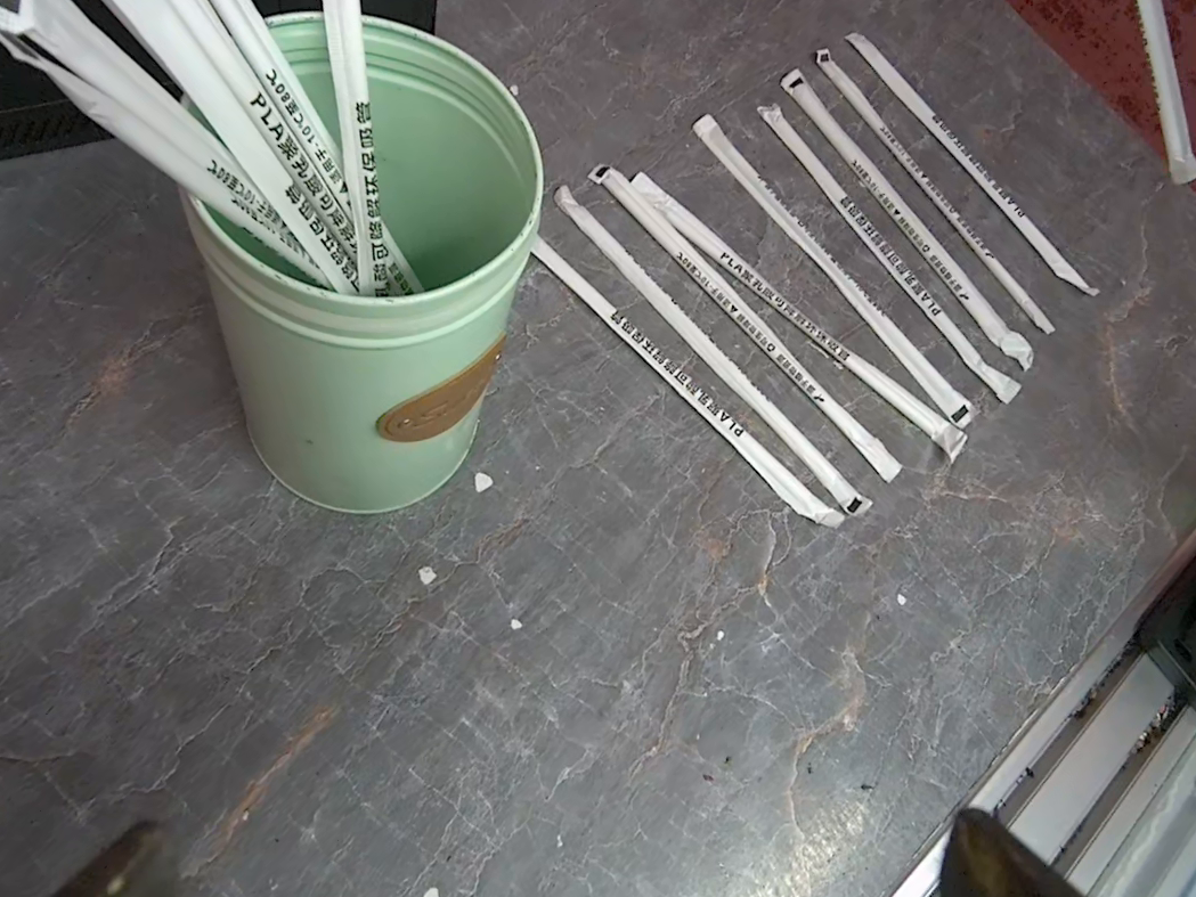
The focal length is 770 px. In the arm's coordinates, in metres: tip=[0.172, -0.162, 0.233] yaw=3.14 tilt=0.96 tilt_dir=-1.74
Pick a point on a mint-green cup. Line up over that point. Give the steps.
Mint-green cup: at (358, 374)
Where the gripper would land: (425, 843)
Gap right in the picture ≈ -0.038 m
Gap up in the picture ≈ 0.120 m
Picture right, in the arm's axes = (cos(yaw), sin(yaw)) = (cos(3.14), sin(3.14)) = (-1.000, 0.002)
Picture up, in the arm's axes = (-sin(yaw), cos(yaw)) = (-0.002, -1.000)
Move = gap right · picture right + gap up · picture up = -0.038 · (-1.000, 0.002) + 0.120 · (-0.002, -1.000) = (0.038, -0.120) m
Target = tip + move = (0.172, -0.162) + (0.038, -0.120) = (0.210, -0.282) m
Distance to move = √(0.038² + (-0.120)²) = 0.126 m
Lined up before the move (within 0.02 m)? 0.126 ≥ 0.02, so no
